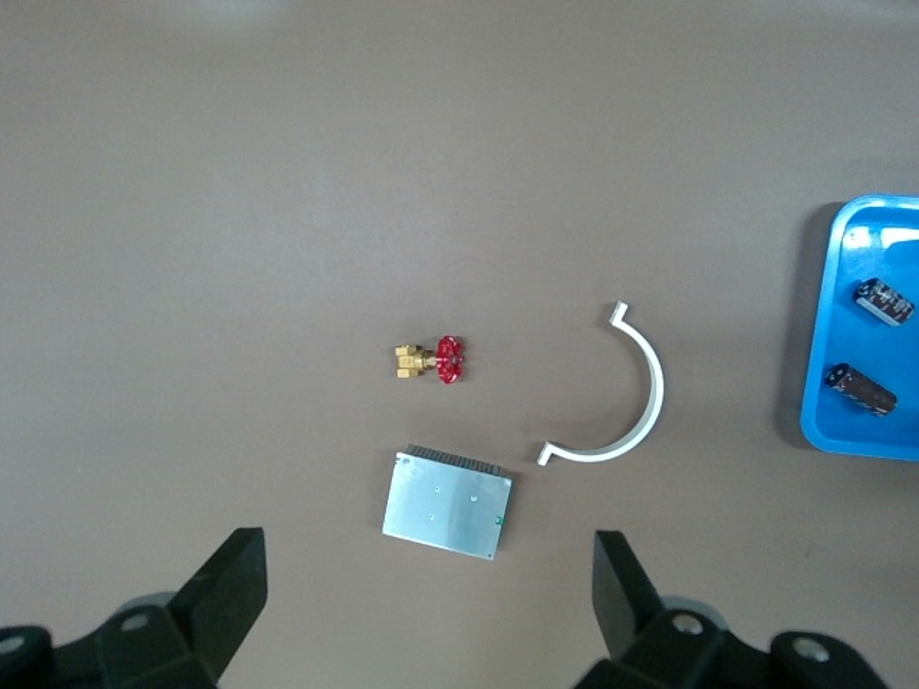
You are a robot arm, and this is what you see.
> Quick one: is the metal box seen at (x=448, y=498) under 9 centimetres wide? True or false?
false
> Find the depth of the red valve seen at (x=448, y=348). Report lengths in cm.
59.4 centimetres
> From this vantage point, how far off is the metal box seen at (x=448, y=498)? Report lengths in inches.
24.2 inches
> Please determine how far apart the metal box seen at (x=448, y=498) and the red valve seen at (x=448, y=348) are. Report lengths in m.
0.168 metres
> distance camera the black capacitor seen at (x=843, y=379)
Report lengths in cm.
56.8 centimetres
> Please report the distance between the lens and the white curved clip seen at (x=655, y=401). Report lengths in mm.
594 millimetres
